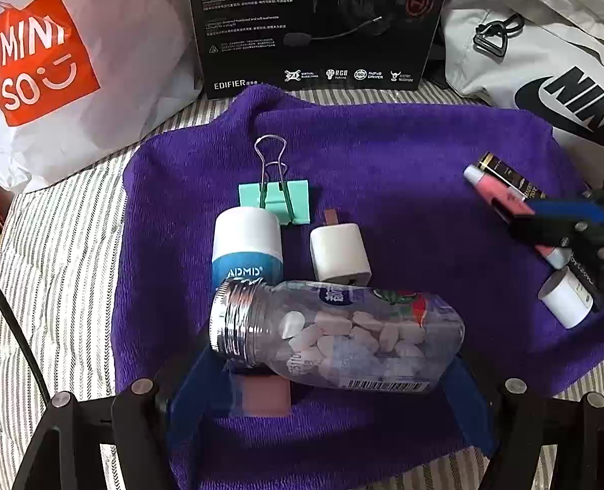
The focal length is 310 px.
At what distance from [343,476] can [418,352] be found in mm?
83

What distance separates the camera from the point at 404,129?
210 mm

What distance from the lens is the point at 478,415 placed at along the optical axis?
0.212 ft

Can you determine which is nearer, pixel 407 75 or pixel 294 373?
pixel 294 373

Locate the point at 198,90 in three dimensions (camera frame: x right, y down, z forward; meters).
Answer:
(-0.099, -0.142, 0.252)

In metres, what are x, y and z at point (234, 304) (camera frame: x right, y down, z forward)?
(-0.022, 0.019, 0.097)

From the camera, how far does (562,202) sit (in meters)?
0.134

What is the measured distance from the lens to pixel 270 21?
0.655 ft

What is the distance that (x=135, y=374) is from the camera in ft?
0.378

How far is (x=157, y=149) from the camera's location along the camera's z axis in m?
0.185

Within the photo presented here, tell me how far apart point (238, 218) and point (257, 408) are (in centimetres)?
8.9

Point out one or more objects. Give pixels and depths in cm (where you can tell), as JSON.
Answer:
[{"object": "white-capped blue tube", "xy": [246, 245], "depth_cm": 14.4}, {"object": "purple towel", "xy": [384, 174], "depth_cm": 21.0}, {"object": "green binder clip", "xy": [276, 194], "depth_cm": 18.0}, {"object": "white charger", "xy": [339, 257], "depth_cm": 15.0}, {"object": "white shopping bag", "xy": [56, 58]}, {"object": "Nike bag", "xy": [560, 68], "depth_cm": 16.6}]

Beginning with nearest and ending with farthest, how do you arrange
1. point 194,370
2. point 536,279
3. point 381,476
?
point 194,370, point 381,476, point 536,279

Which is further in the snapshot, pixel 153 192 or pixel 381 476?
pixel 153 192

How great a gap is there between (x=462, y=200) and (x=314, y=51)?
0.176m

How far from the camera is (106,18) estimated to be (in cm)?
12.0

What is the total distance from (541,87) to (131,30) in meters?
0.333

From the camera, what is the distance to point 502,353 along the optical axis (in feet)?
0.481
